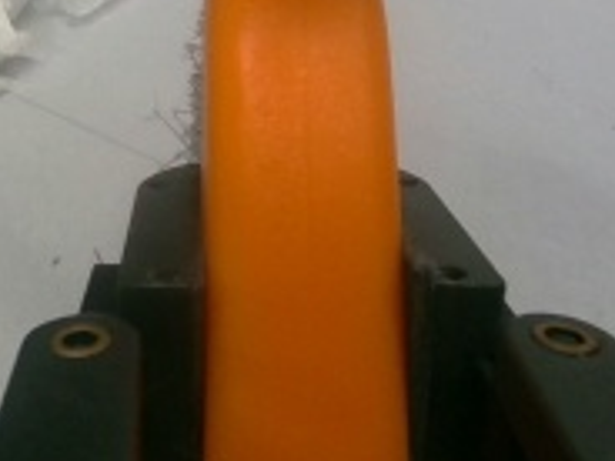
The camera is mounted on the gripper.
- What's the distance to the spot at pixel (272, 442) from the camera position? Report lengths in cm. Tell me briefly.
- The camera is 7.7 centimetres from the spot at pixel (272, 442).
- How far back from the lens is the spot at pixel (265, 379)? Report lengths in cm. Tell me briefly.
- Roughly 7.8 centimetres from the viewpoint.
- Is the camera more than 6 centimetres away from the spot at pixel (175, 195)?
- Yes
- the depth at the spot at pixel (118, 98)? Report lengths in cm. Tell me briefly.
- It's about 26.2 centimetres away.
